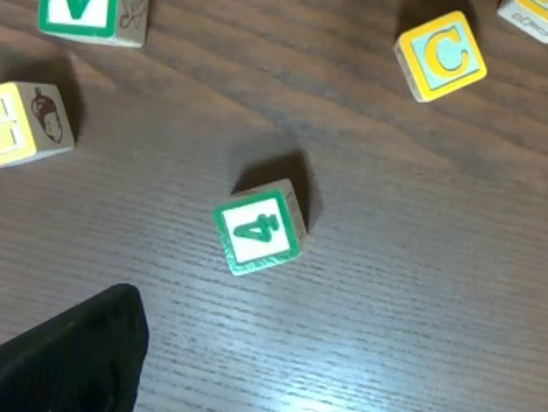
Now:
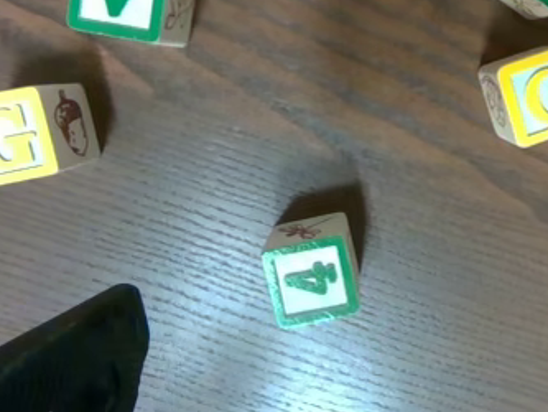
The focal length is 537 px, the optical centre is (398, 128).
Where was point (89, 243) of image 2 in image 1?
[69, 223]
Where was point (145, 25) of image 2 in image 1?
[102, 24]
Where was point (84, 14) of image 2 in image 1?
[51, 19]
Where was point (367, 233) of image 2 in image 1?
[311, 196]
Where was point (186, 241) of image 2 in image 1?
[154, 215]
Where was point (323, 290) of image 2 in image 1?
[268, 238]
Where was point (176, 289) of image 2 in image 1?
[148, 260]
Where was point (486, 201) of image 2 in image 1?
[413, 160]
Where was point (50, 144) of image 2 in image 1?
[28, 129]
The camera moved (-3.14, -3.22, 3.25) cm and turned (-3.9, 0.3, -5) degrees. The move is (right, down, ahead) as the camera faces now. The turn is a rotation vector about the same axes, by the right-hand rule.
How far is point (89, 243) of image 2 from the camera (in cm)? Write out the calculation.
Same point in image 1: (69, 223)
Lens distortion: small
With the camera's turn undone = (69, 223) rotated by (3.9, -0.3, 5) degrees = (62, 157)
Shift in y = 157 - 243 = -86 px
Pixels from centre = 157 - 128 = 29 px
Depth = (focal length × move down - pixels from centre × move ahead) / shift = (537 × (-3.22) - 29 × 3.25) / (-86) = (-1729.14 - 94.25) / (-86) = -1823.39 / (-86) = 21.2 cm
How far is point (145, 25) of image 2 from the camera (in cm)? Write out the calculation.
Same point in image 1: (102, 24)
Lens distortion: small
With the camera's turn undone = (102, 24) rotated by (3.9, -0.3, 5) degrees = (105, -41)
Shift in y = -41 - 25 = -66 px
Pixels from centre = -41 - 128 = -169 px
Depth = (focal length × move down - pixels from centre × move ahead) / shift = (537 × (-3.22) - (-169) × 3.25) / (-66) = (-1729.14 - (-549.25)) / (-66) = -1179.89 / (-66) = 17.9 cm
